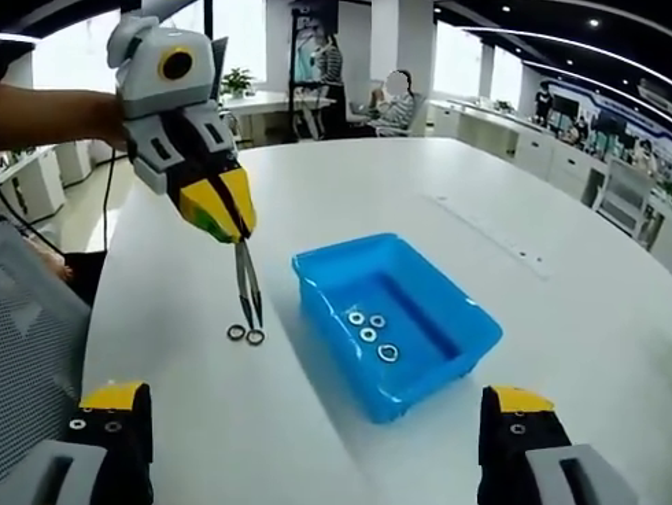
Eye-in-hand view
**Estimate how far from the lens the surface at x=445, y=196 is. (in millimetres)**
553 mm.

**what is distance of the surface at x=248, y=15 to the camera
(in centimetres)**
295.5 cm.

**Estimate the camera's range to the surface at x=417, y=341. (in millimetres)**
257 mm.

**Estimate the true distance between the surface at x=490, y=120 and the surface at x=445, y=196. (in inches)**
107.8 in.

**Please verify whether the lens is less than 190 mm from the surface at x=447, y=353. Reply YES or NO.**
NO.

